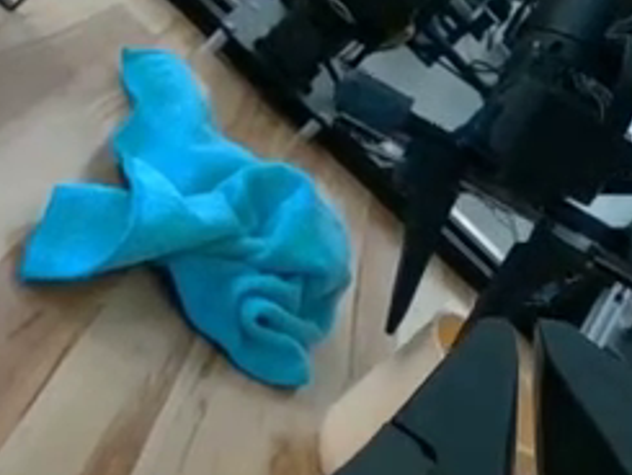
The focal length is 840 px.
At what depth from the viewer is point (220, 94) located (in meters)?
0.669

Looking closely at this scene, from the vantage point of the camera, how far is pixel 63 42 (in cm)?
53.1

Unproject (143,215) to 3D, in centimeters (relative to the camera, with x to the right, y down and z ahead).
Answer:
(-7.3, -1.0, 38.2)

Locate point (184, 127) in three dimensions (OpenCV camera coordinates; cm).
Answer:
(-7.6, -6.5, 51.4)

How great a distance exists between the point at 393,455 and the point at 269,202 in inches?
16.14

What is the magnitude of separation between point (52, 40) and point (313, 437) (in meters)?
0.281

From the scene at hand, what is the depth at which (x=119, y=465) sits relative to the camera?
325mm

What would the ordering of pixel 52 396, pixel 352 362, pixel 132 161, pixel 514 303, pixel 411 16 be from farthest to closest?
pixel 411 16, pixel 352 362, pixel 132 161, pixel 514 303, pixel 52 396

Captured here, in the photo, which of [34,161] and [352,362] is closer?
[34,161]

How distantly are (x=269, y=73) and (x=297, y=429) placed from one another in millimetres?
399

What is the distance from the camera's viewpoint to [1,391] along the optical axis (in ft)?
1.021

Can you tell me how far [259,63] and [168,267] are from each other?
36.3cm

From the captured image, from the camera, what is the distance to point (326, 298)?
0.480m

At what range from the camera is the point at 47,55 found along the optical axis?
0.501 metres

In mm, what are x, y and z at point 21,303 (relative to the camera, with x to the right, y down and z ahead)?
(-112, 25, 348)

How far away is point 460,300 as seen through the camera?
0.753m

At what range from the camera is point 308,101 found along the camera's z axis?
75.6 centimetres

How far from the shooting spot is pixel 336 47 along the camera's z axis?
0.762 m

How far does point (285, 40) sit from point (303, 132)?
0.088 m

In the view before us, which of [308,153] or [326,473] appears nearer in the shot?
[326,473]

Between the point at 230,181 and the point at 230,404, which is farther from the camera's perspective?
the point at 230,181

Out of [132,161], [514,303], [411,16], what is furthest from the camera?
[411,16]

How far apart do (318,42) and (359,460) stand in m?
0.716
